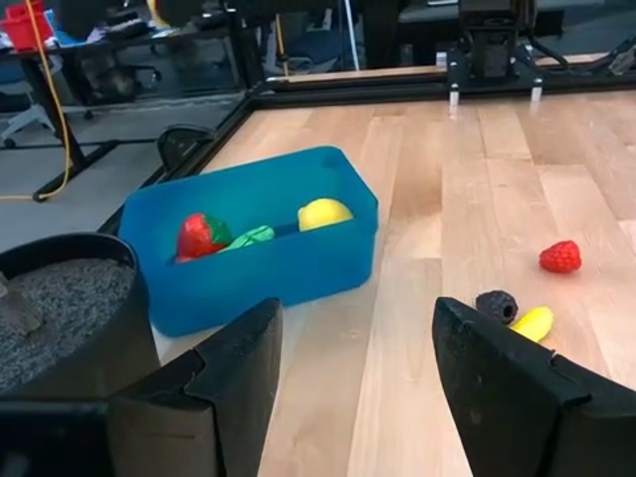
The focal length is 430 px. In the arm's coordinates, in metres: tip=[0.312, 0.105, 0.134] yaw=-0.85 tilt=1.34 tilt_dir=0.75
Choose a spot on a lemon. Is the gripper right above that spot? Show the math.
Lemon: pixel (325, 212)
Where the gripper would land: below the picture
Gap right in the picture ≈ -0.020 m
Gap up in the picture ≈ 0.216 m
Picture right, in the arm's axes = (cos(yaw), sin(yaw)) = (cos(-0.85), sin(-0.85)) = (0.660, -0.751)
Picture up, in the arm's axes = (-sin(yaw), cos(yaw)) = (0.751, 0.660)
Move = gap right * picture right + gap up * picture up = -0.020 * (0.660, -0.751) + 0.216 * (0.751, 0.660) = (0.149, 0.158) m
Target = tip + move = (0.312, 0.105) + (0.149, 0.158) = (0.461, 0.263) m
Length of the move = sqrt(0.149^2 + 0.158^2) = 0.217 m
Lined up (within 0.02 m)? 0.217 >= 0.02, so no
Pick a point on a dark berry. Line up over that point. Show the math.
Dark berry: pixel (496, 304)
Where the gripper would land: below the picture
Gap right in the picture ≈ 0.085 m
Gap up in the picture ≈ 0.124 m
Picture right, in the arm's axes = (cos(yaw), sin(yaw)) = (cos(-0.85), sin(-0.85)) = (0.660, -0.751)
Picture up, in the arm's axes = (-sin(yaw), cos(yaw)) = (0.751, 0.660)
Move = gap right * picture right + gap up * picture up = 0.085 * (0.660, -0.751) + 0.124 * (0.751, 0.660) = (0.149, 0.018) m
Target = tip + move = (0.312, 0.105) + (0.149, 0.018) = (0.461, 0.123) m
Length of the move = sqrt(0.149^2 + 0.018^2) = 0.150 m
Lined up to begin with (within 0.02 m)? 0.150 >= 0.02, so no
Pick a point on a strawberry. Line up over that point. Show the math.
Strawberry: pixel (561, 260)
Where the gripper would land: below the picture
Gap right in the picture ≈ 0.144 m
Gap up in the picture ≈ 0.164 m
Picture right, in the arm's axes = (cos(yaw), sin(yaw)) = (cos(-0.85), sin(-0.85)) = (0.660, -0.751)
Picture up, in the arm's axes = (-sin(yaw), cos(yaw)) = (0.751, 0.660)
Move = gap right * picture right + gap up * picture up = 0.144 * (0.660, -0.751) + 0.164 * (0.751, 0.660) = (0.218, 0.000) m
Target = tip + move = (0.312, 0.105) + (0.218, 0.000) = (0.530, 0.105) m
Length of the move = sqrt(0.218^2 + 0.000^2) = 0.218 m
Lined up to begin with (within 0.02 m)? 0.218 >= 0.02, so no
